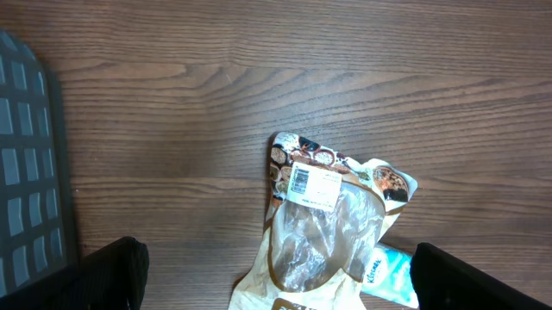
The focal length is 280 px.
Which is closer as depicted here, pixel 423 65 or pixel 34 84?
pixel 34 84

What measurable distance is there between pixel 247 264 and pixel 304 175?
0.128 metres

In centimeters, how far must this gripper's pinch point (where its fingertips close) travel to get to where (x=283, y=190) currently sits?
18.8

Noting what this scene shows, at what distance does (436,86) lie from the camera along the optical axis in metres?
0.329

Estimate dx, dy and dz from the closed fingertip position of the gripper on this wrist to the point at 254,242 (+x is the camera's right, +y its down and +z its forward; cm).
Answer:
(-2.5, 6.3, 22.0)

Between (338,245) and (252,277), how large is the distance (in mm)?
109

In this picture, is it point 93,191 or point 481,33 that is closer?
point 93,191

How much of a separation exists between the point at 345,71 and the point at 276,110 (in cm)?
9.1

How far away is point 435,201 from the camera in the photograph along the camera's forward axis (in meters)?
0.335

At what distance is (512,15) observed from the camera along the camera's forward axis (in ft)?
1.101

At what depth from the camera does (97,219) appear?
0.297 metres

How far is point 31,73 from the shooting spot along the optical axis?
0.233 meters

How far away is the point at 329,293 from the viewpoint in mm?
277

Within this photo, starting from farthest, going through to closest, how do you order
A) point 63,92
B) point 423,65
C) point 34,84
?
point 423,65 → point 63,92 → point 34,84

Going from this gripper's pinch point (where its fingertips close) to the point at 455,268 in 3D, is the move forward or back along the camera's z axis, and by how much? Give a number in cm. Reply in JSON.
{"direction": "back", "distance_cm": 2.0}

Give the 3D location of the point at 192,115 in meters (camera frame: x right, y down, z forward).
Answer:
(-0.092, -0.044, 0.302)

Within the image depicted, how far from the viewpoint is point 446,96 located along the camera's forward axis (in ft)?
1.085

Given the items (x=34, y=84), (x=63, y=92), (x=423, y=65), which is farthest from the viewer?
(x=423, y=65)

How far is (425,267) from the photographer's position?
88 millimetres

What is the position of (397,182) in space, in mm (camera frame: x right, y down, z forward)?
(121, 27, 283)

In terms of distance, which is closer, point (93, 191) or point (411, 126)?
point (93, 191)

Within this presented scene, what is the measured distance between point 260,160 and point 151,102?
132 millimetres

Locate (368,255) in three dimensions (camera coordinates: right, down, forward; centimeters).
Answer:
(8.9, 9.7, 27.3)

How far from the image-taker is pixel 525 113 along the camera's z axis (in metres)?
0.342

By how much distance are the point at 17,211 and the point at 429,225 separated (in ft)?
1.303

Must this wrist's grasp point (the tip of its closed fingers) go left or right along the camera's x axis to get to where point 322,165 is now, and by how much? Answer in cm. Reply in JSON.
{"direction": "right", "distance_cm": 4.4}

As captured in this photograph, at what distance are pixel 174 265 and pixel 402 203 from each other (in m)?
0.251
